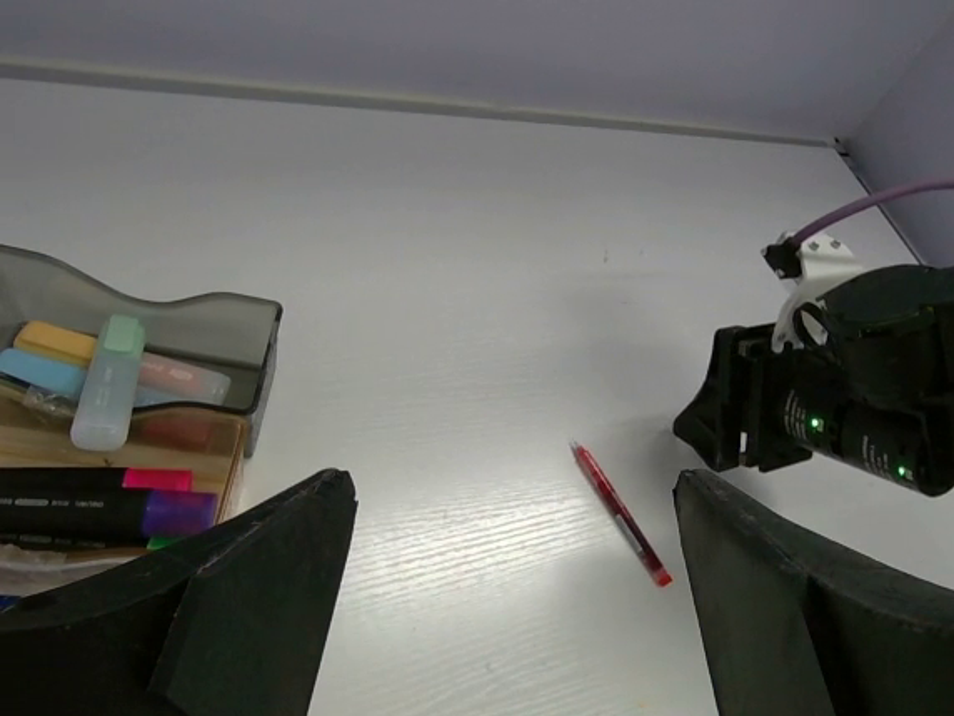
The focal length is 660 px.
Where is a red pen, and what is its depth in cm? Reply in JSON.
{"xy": [587, 463], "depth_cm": 47.8}
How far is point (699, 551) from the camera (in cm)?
12.9
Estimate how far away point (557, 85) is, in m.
0.705
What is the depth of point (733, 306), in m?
0.632
